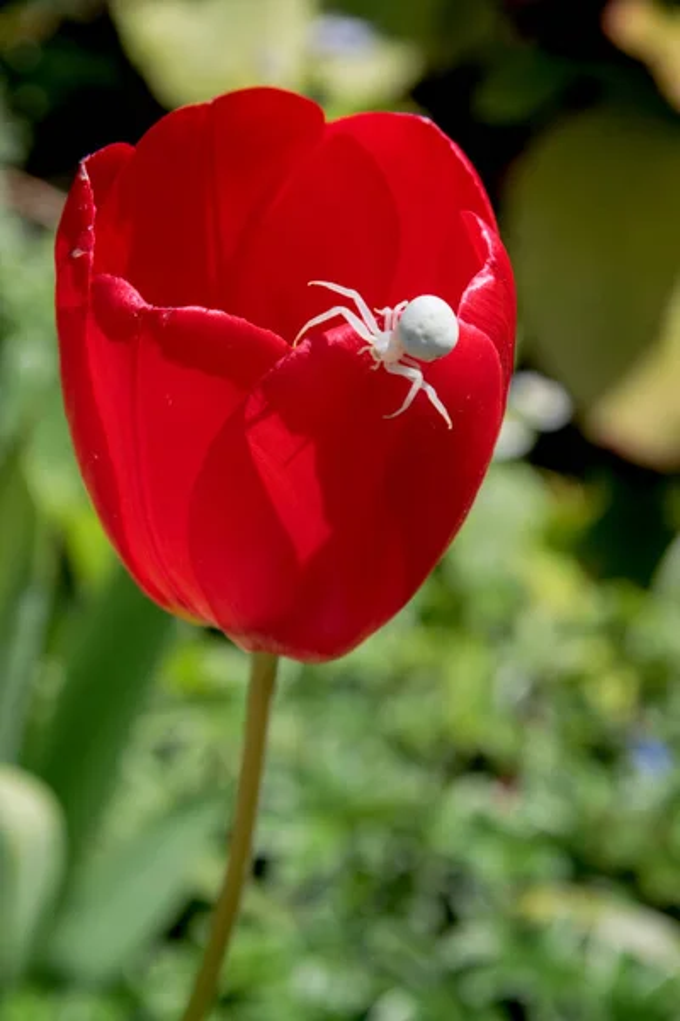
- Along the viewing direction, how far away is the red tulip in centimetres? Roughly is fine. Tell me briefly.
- Roughly 23 cm.
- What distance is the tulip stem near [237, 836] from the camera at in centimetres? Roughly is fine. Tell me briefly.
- Approximately 26 cm.
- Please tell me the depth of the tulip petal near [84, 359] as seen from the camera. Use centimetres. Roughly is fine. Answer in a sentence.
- It's 24 cm away.
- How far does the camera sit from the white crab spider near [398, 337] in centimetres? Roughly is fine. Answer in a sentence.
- Its depth is about 22 cm.
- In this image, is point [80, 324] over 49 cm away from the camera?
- No.
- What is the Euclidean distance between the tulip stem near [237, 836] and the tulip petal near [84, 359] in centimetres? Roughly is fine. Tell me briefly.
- Looks like 6 cm.
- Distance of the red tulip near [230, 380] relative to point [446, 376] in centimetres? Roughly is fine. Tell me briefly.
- Straight line: 2 cm.
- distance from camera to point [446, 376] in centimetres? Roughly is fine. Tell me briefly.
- About 23 cm from the camera.
